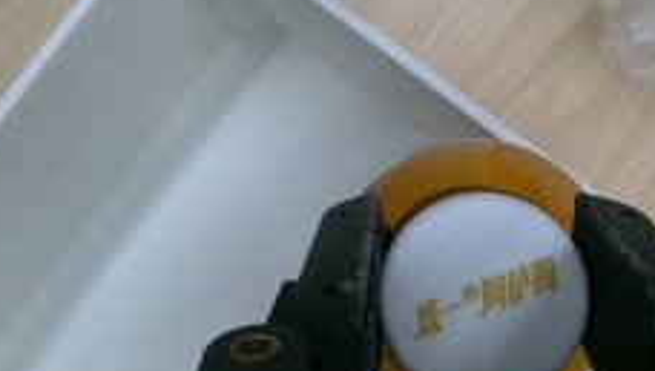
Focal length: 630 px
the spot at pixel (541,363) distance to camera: 9 centimetres.
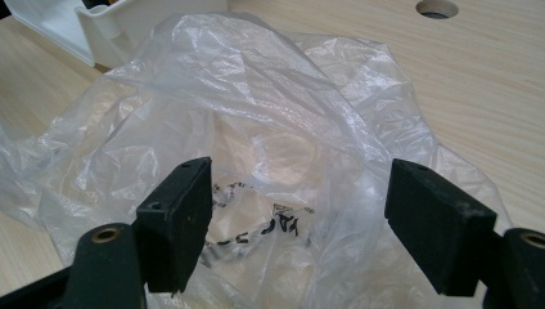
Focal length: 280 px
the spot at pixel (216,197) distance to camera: 22 centimetres.
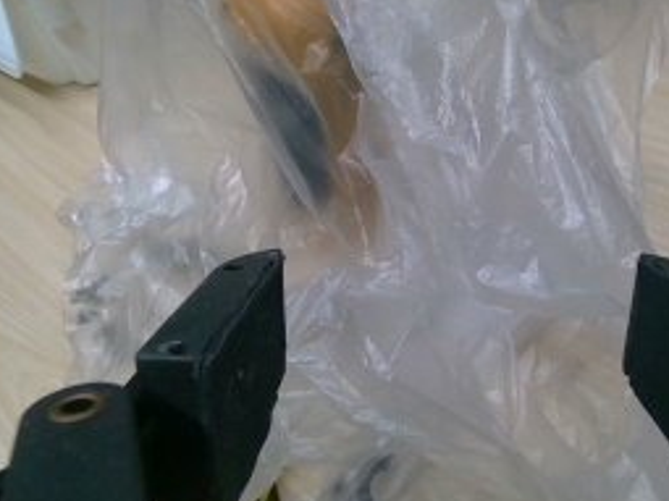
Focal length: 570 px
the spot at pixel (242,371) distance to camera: 8 centimetres.
